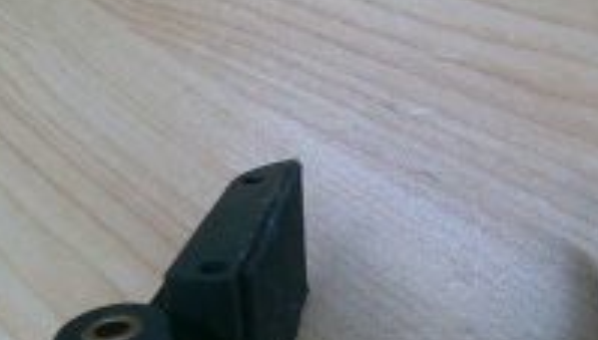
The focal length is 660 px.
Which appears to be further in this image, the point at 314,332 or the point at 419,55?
the point at 419,55

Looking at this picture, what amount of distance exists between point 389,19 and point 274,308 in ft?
0.262

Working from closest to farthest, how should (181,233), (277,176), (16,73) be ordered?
(277,176) < (181,233) < (16,73)

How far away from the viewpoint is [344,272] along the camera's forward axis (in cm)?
11.0

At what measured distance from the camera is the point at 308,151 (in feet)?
0.404

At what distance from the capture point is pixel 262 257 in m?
0.074

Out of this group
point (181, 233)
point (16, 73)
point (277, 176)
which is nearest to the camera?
point (277, 176)

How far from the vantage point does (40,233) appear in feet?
0.400

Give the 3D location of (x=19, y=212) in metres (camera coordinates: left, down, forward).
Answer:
(0.049, 0.008, 0.125)

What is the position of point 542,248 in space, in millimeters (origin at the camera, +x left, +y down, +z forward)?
(-42, 13, 107)

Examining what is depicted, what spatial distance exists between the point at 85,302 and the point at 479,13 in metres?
0.094

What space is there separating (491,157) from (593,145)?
2.0 centimetres

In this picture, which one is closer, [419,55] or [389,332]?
[389,332]

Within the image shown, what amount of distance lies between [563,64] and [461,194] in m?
0.037

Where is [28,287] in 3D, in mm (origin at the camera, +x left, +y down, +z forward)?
(44, 20, 117)

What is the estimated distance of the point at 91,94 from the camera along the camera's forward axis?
137mm

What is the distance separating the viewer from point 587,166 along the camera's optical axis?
0.113 metres

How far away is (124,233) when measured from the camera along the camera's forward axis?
0.119 m

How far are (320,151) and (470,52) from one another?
38mm

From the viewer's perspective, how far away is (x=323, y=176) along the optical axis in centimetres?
12.0

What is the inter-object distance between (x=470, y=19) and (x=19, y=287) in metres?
0.099

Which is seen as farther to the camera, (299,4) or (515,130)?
(299,4)

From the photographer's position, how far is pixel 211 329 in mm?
69
